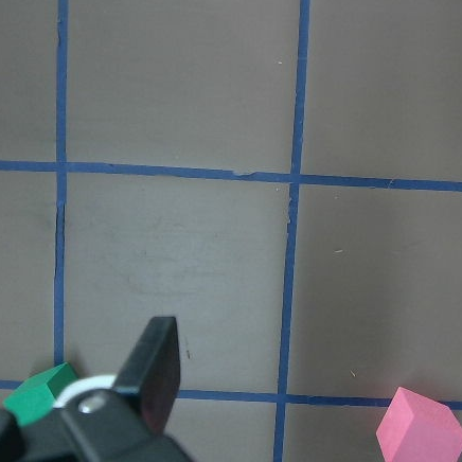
Prompt: What's the tool-frame vertical offset between the gripper's line and the pink cube near (420, 429)?
Response: down by 23.6 cm

Prompt: From the tips of the fingers, how far forward along the approach axis is the pink cube near (420, 429)?
Response: 27.3 cm

Prompt: Am I supposed to move up or down in my camera frame to point at the green cube near (31, 403)?
Response: down

Prompt: How far laterally do the gripper fingers have to travel to be aligned with the green cube near (31, 403)?
Response: left by 26.4 cm

Prompt: Lateral offset, tool tip to the pink cube near (420, 429)?
Response: right by 10.6 cm

Prompt: How far does the TCP still need to travel forward to reach the level of the green cube near (31, 403)?
Response: 26.7 cm

